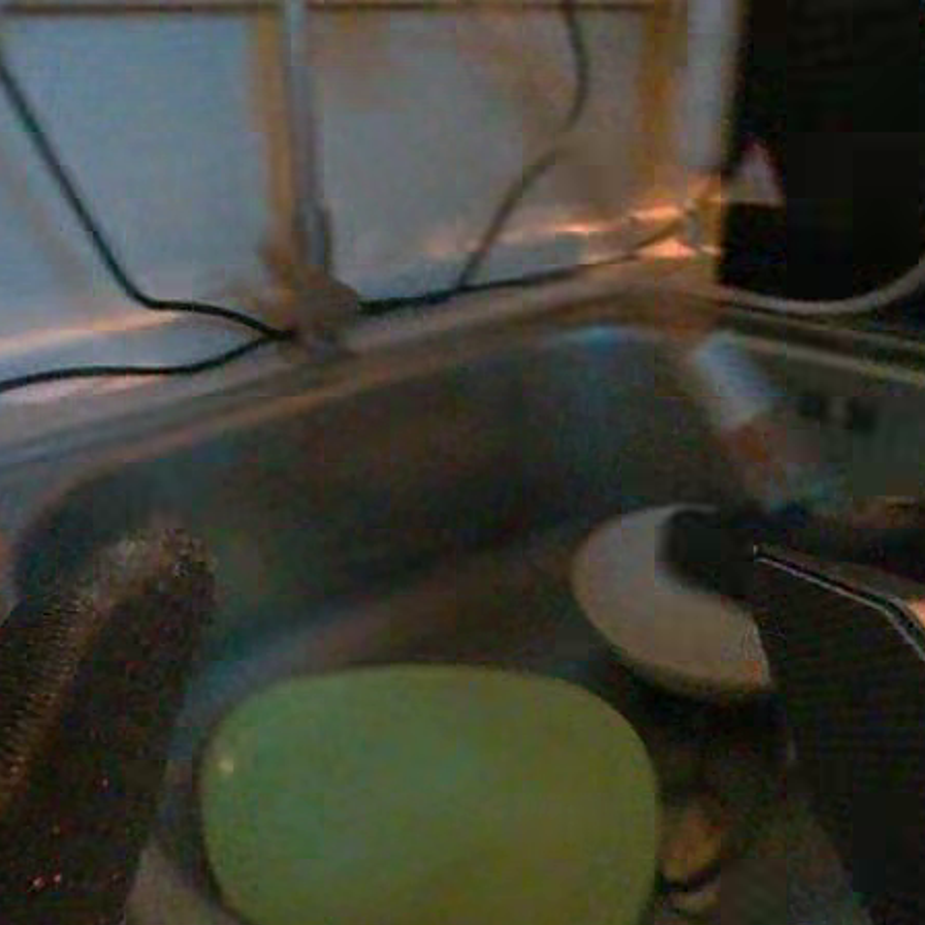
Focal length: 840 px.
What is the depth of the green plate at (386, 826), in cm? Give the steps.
Physical size ≈ 22.8 cm
Edge pixels: (199, 826), (657, 826)
Size in the image = 657 - 199 = 458 px
Depth = focal length * physical size / size in the image = 840 * 22.8 / 458 = 41.8 cm
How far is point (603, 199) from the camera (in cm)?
71.0
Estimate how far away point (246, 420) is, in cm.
47.6
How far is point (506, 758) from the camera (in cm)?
45.6
